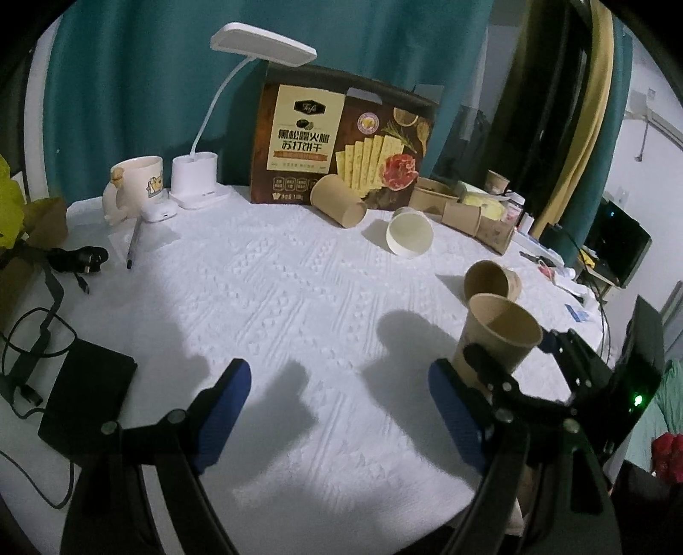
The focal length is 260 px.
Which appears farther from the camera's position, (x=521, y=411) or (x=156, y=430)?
(x=521, y=411)

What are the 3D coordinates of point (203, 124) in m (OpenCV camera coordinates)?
(-0.225, -0.279, 0.330)

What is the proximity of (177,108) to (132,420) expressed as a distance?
0.501 metres

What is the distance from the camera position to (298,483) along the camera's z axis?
13.8 cm

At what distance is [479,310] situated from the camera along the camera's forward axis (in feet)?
0.696

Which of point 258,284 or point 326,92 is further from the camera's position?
point 326,92

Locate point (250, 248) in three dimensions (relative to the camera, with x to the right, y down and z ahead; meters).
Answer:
(-0.113, -0.055, 0.320)

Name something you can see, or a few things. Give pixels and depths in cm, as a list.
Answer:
- tabletop (299, 278): 29.7 cm

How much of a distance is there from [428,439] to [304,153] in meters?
0.428

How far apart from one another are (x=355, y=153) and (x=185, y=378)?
0.425 meters

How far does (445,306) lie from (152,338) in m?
0.331

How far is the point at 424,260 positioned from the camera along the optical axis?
39.9 cm

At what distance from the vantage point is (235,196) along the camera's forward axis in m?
0.434

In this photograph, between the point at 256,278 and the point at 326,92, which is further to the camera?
the point at 326,92

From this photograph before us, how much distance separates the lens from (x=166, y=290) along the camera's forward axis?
23.1 cm

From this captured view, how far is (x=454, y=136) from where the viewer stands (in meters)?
1.180

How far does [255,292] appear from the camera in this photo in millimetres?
264

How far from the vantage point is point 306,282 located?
29.4 centimetres
